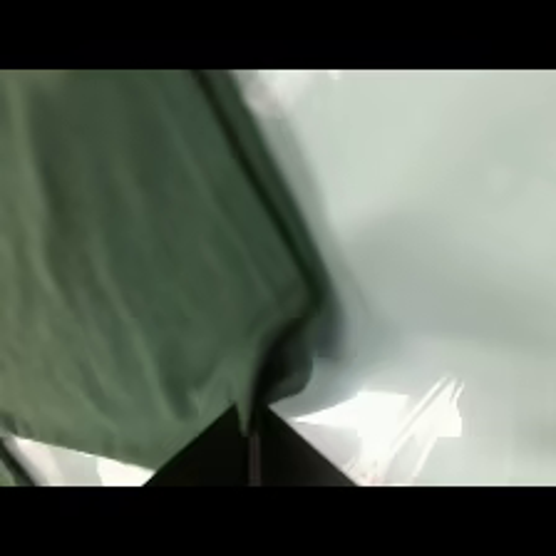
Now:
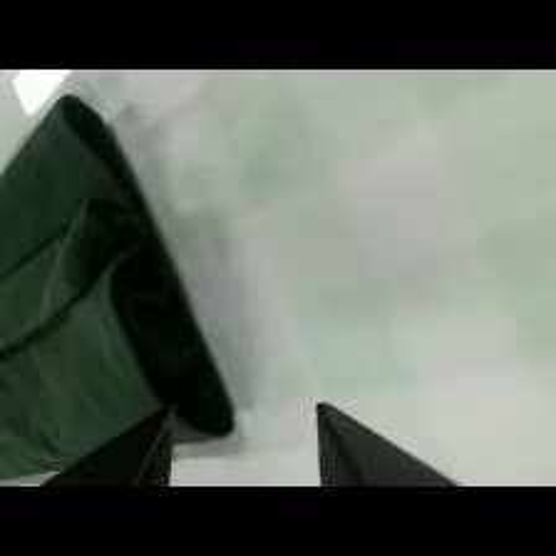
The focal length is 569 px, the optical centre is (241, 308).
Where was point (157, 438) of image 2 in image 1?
on the gripper
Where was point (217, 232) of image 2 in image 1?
out of view
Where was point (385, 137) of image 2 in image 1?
out of view
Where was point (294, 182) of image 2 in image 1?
out of view
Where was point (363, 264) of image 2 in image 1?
out of view
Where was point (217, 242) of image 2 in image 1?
out of view
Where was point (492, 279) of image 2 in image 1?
out of view
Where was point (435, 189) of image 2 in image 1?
out of view
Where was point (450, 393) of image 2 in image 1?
out of view
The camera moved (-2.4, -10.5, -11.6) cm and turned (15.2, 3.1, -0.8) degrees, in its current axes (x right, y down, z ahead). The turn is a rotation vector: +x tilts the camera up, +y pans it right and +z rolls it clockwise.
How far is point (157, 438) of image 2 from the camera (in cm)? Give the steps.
Match in image 1: it moves with the camera, so can't triangulate
Depth ≈ 16.3 cm
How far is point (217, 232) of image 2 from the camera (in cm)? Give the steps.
Match in image 1: out of view, so can't triangulate
Depth ≈ 26.6 cm
